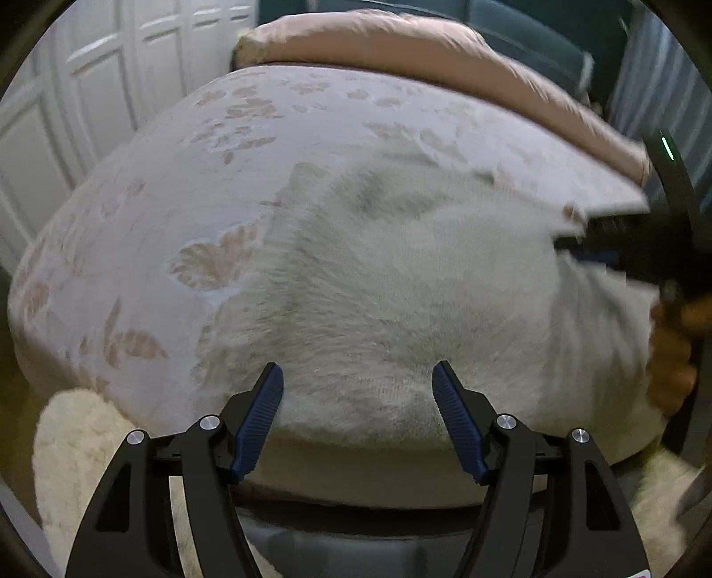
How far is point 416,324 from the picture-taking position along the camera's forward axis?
0.14 m

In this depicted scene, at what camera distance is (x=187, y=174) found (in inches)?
8.53

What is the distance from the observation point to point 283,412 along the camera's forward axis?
113 millimetres

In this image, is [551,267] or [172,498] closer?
[172,498]

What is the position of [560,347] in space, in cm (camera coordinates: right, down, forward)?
(13.4, 3.2, 14.4)

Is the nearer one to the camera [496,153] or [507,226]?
[507,226]

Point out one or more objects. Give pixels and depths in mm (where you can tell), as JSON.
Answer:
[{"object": "fluffy cream rug", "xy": [75, 453]}, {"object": "pink duvet", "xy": [423, 53]}, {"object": "cream knitted sweater", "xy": [400, 284], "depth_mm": 149}, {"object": "pale floral cover", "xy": [200, 187], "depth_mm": 208}]

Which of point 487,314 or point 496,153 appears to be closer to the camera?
point 487,314

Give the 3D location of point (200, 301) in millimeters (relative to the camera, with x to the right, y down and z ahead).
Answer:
(-98, 2, 152)

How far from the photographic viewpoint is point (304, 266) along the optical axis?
145mm

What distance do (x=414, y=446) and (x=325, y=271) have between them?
0.325 ft

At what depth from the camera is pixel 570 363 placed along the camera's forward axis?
0.14 m

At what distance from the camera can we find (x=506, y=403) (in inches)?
4.82

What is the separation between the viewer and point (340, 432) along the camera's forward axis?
113 mm

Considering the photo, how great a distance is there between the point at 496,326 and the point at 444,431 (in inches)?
2.62

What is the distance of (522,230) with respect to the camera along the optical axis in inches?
7.98

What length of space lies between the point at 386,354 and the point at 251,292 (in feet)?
0.30

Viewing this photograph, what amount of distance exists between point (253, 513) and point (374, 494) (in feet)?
0.20
